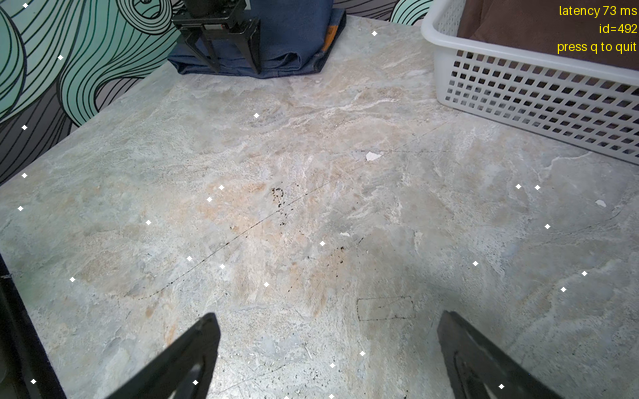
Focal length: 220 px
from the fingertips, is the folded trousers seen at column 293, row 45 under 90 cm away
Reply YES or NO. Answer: YES
